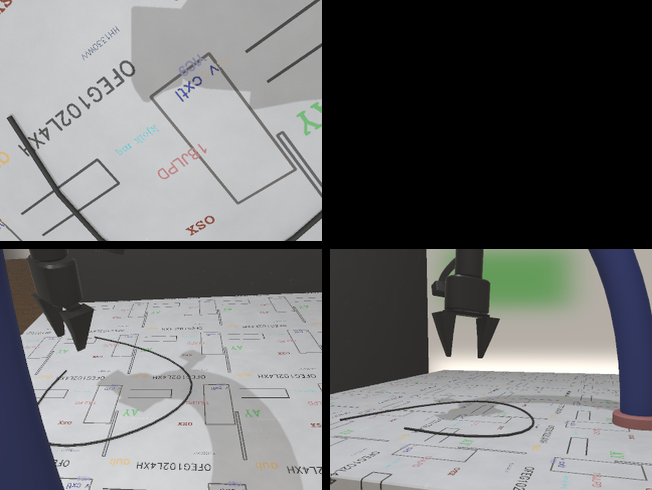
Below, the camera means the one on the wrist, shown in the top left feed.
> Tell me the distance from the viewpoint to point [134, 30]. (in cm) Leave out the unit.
23.0
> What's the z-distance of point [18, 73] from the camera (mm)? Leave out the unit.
244
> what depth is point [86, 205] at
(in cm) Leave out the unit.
27.8
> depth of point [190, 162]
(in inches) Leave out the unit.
10.2
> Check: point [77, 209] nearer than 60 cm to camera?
Yes
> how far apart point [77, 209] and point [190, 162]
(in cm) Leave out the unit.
9.4
